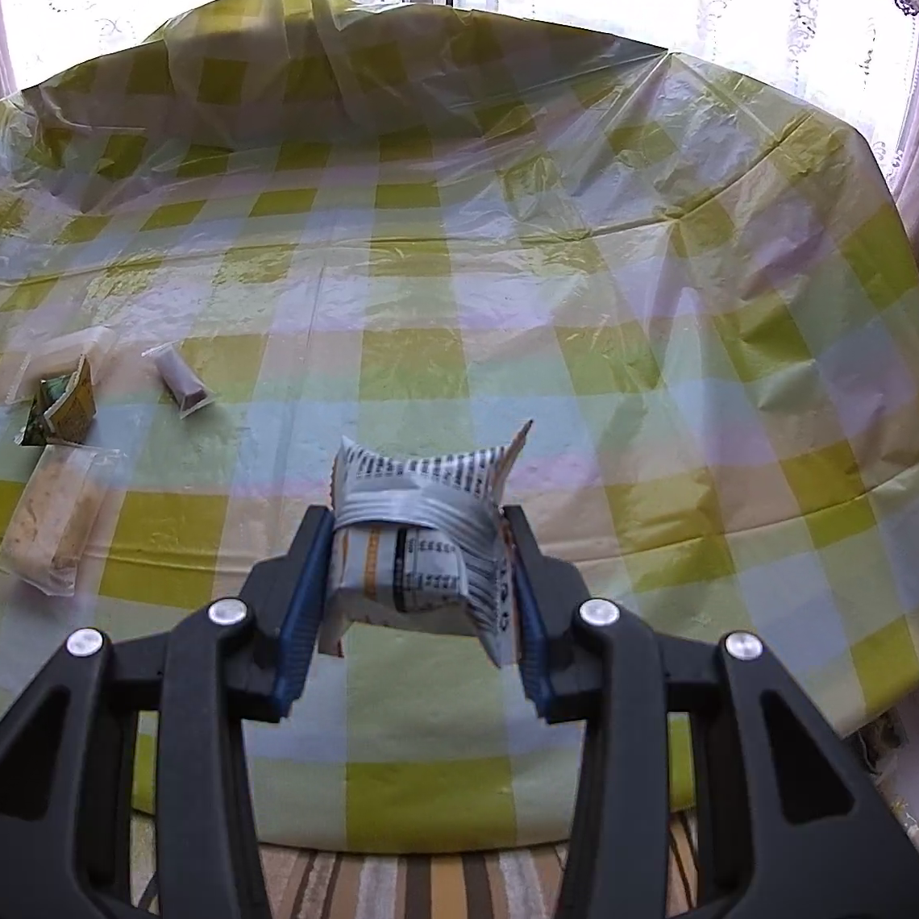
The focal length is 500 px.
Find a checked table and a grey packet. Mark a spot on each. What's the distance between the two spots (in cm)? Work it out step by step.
Checked table: at (571, 277), depth ~ 32.1 cm
Grey packet: at (409, 561), depth ~ 9.6 cm
Difference across the image ~ 15.5 cm
Depth difference = 32.1 - 9.6 = 22.5 cm
Distance = sqrt(difference across the image**2 + depth difference**2) = sqrt(15.5**2 + 22.5**2) = 27.3 cm
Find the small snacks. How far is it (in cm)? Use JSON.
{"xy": [63, 406], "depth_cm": 20.2}
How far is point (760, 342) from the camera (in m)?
0.260
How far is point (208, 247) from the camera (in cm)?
36.1
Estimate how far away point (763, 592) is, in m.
0.168
